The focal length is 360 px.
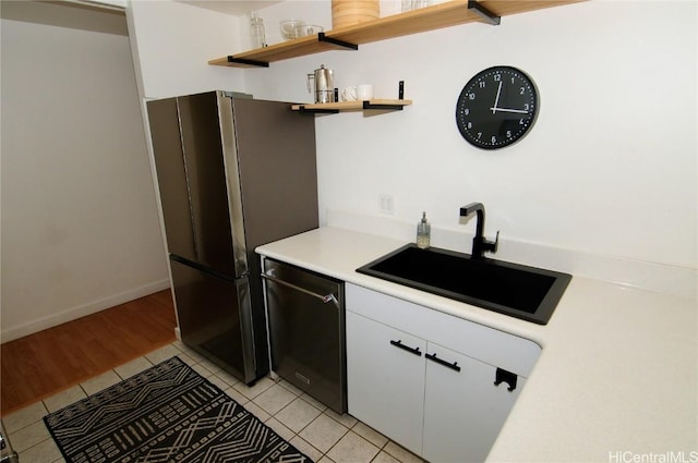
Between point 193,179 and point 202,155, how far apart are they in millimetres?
181

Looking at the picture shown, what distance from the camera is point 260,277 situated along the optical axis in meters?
2.09

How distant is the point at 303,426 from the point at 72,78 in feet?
10.1

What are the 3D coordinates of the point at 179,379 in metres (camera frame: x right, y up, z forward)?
(-1.06, -0.93, 2.27)

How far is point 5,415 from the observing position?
202cm

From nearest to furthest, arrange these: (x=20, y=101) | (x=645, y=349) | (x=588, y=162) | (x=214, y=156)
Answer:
1. (x=645, y=349)
2. (x=588, y=162)
3. (x=214, y=156)
4. (x=20, y=101)

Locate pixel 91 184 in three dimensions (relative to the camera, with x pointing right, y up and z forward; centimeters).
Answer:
(-216, 39, 303)

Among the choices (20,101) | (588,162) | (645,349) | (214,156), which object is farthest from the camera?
(20,101)

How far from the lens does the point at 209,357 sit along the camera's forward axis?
94.8 inches

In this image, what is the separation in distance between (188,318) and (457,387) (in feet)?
6.18

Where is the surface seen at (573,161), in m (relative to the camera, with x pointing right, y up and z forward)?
(0.92, 0.29, 1.49)

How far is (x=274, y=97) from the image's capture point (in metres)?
2.55

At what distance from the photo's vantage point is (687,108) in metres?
1.24

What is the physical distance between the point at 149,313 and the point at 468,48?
3.15 m

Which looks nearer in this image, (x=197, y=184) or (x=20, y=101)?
(x=197, y=184)

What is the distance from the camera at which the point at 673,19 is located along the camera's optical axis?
1.22 meters

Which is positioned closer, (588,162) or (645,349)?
(645,349)

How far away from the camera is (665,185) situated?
1328 millimetres

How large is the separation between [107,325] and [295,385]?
1.91 m

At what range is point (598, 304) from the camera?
1.30 metres

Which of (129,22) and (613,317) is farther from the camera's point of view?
(129,22)

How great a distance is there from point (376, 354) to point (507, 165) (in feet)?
3.44

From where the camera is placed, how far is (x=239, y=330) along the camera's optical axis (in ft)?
6.85
